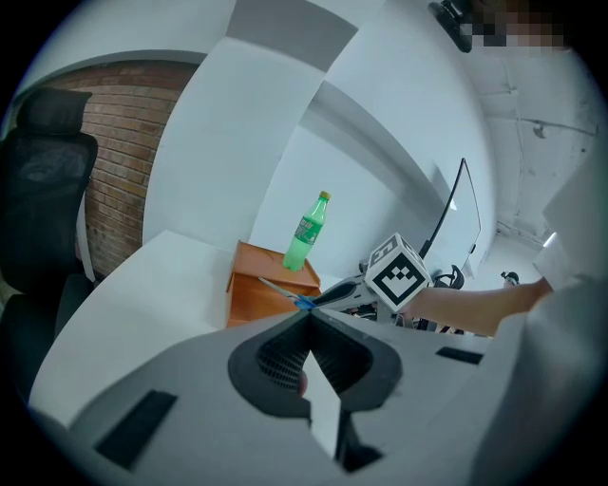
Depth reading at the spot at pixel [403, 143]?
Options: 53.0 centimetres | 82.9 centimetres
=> 53.0 centimetres
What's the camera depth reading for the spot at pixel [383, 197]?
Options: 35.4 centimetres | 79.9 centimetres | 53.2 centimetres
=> 79.9 centimetres
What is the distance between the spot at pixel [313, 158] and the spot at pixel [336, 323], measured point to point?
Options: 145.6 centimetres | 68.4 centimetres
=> 68.4 centimetres
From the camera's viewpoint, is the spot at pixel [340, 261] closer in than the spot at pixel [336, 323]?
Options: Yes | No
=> No
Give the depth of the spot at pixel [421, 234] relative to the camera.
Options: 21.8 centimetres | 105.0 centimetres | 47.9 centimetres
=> 105.0 centimetres
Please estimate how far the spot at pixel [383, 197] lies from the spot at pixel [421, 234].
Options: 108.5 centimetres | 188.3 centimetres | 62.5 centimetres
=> 62.5 centimetres
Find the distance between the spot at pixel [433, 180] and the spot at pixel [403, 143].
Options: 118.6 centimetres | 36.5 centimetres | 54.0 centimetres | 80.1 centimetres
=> 36.5 centimetres
